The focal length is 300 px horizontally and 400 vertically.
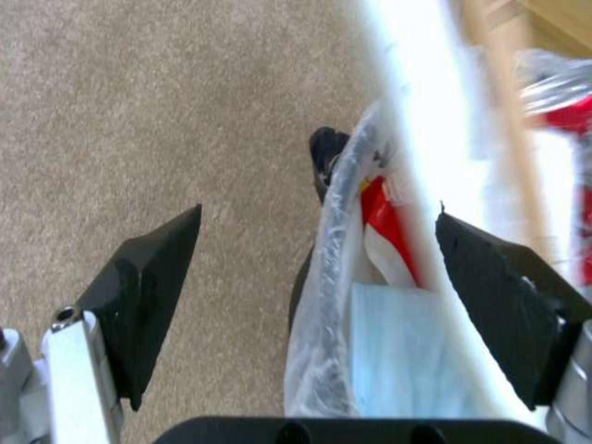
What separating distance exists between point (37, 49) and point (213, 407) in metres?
0.434

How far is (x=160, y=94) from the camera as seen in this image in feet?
1.413

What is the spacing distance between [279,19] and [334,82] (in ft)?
0.397

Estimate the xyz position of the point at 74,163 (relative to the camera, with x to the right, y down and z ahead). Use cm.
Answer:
(-29.2, -6.0, 39.5)

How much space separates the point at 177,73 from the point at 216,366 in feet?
1.037

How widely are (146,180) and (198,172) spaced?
0.228ft

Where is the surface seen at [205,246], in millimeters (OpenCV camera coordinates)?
(-119, 23, 401)

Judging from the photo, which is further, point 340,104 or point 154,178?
point 340,104

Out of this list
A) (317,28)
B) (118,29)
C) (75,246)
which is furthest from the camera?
(317,28)

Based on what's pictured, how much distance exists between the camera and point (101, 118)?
16.14 inches

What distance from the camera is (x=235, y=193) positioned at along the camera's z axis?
0.420m

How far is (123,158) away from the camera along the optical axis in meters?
0.406

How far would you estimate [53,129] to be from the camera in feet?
1.301

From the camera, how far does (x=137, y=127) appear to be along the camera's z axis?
416 millimetres

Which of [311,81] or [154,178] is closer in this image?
[154,178]

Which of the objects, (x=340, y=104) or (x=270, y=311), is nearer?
(x=270, y=311)

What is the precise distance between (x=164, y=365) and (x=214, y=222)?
148mm

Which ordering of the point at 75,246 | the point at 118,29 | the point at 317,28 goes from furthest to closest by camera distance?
the point at 317,28, the point at 118,29, the point at 75,246

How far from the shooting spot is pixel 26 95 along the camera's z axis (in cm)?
39.7

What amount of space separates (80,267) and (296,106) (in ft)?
1.104

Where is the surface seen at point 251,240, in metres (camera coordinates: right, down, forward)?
(-0.060, 0.017, 0.412)

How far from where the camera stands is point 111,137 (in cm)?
40.8

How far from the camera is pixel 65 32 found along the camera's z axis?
1.391 feet
